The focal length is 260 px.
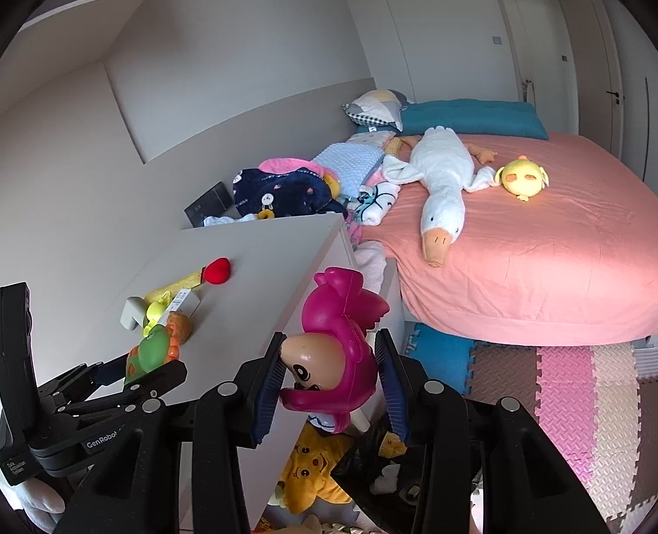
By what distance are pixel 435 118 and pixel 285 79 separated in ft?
3.412

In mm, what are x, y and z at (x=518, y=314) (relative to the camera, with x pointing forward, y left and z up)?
(710, -636, -155)

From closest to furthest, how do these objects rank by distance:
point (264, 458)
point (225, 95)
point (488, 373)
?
point (264, 458) < point (225, 95) < point (488, 373)

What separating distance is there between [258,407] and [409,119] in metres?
1.926

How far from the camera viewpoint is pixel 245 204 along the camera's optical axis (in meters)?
0.740

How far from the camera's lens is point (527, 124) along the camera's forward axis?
3.932ft

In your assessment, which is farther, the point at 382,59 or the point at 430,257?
the point at 382,59

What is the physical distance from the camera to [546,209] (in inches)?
27.32

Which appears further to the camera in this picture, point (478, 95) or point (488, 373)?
point (478, 95)

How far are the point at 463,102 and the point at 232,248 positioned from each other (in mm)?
1906

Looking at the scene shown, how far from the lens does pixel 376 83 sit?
90.08 inches

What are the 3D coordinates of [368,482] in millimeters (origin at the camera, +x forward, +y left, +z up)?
(600, -119, -657)

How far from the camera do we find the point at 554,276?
57.7 cm

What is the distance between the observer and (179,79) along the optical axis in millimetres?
554

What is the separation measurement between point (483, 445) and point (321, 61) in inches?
74.33

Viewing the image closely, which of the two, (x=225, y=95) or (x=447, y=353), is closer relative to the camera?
(x=225, y=95)

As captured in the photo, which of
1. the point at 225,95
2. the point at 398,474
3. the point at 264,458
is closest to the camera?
the point at 264,458

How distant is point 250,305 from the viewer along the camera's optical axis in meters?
0.320

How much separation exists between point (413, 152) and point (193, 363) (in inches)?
43.93

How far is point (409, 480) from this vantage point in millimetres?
580

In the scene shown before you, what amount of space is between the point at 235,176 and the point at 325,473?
3.351ft

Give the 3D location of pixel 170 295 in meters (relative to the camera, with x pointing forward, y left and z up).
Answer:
(0.349, 0.242, -0.042)

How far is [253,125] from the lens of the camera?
878 millimetres
